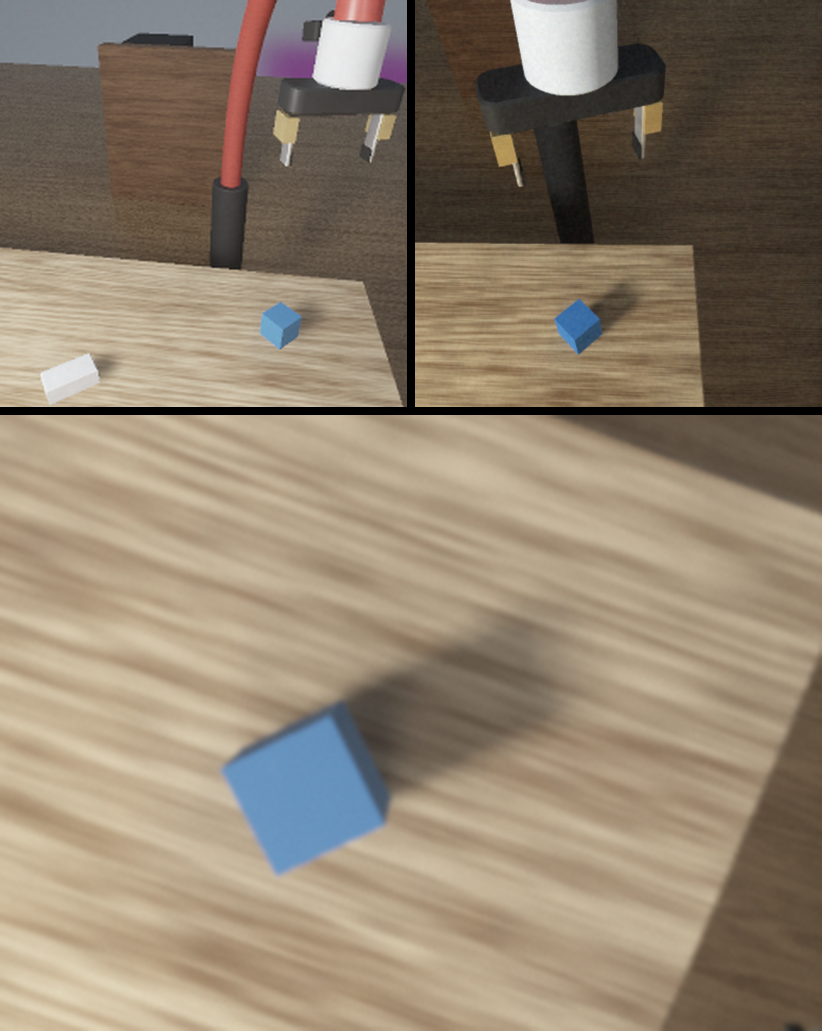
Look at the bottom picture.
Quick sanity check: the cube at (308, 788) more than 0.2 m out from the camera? yes
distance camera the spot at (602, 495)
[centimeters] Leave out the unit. 39.7
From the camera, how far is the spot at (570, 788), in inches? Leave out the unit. 16.3
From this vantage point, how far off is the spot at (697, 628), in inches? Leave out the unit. 15.9
